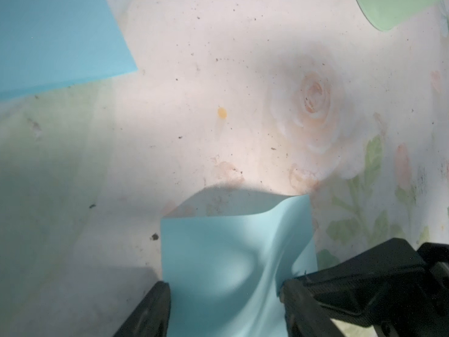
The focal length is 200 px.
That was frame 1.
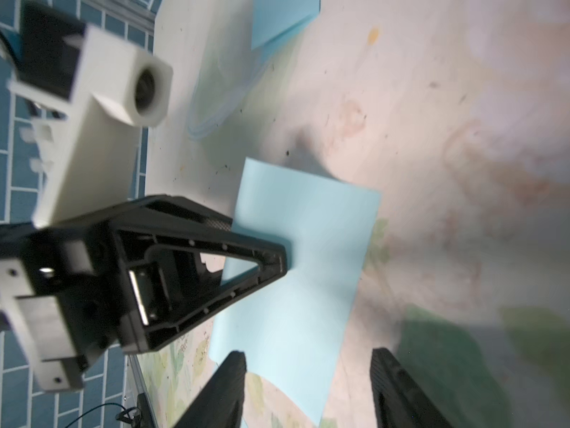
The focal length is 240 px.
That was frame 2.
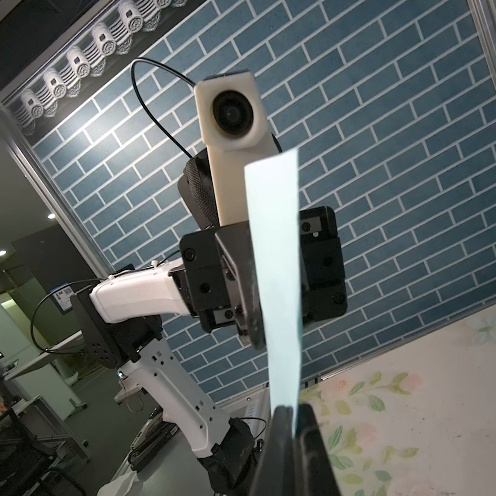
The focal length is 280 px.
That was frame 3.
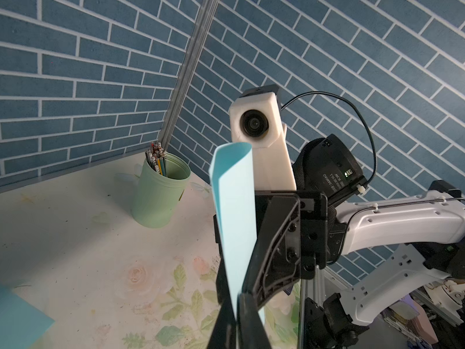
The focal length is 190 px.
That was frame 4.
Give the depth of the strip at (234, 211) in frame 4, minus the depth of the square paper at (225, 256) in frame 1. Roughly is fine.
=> -3 centimetres
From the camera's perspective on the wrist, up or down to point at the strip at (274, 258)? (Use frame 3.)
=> Up
